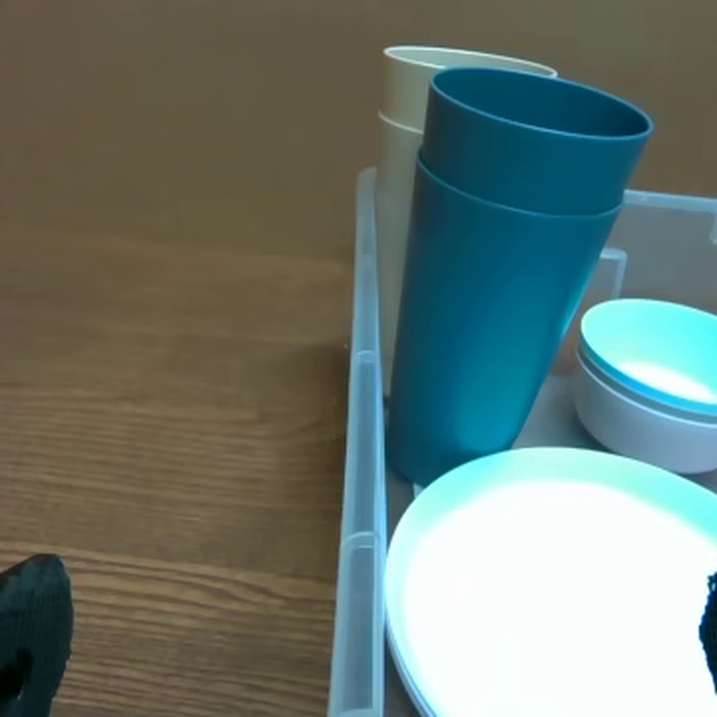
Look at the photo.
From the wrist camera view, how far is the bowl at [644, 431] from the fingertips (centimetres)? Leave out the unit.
29.8
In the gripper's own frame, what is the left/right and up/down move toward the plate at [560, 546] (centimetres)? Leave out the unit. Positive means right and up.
(8.1, -14.6)
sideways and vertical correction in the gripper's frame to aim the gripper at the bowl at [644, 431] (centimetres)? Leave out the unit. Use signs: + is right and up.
(13.9, -12.1)
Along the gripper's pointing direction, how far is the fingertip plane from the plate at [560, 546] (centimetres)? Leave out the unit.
17.0
